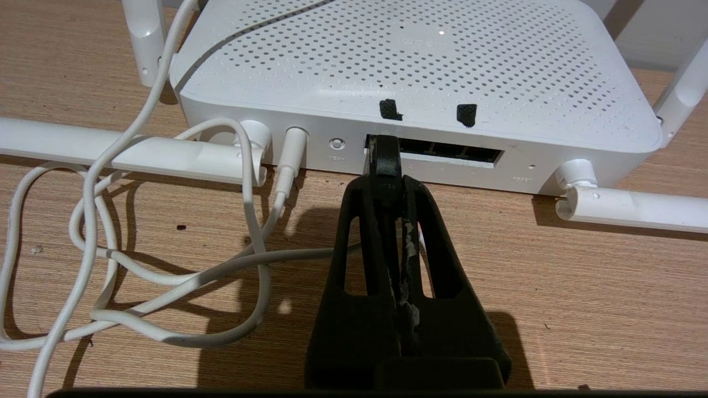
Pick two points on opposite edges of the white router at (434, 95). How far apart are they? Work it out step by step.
Actual size ~ 22.2 cm
Opposite edges: (170, 69), (684, 121)
Size in the image = sqrt((684 - 170)**2 + (121 - 69)**2) = 517 px
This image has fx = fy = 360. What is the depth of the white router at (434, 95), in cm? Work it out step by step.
Depth = focal length * actual size / size in the image = 360 * 22.2 / 517 = 15.5 cm
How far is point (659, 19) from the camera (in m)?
0.21
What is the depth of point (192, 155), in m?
0.13
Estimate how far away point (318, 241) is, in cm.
14.5
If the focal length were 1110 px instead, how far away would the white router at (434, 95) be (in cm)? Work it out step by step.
Depth = focal length * actual size / size in the image = 1110 * 22.2 / 517 = 47.7 cm
